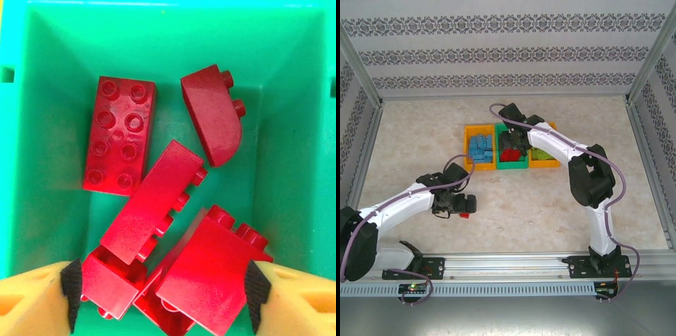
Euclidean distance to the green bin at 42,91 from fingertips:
3 inches
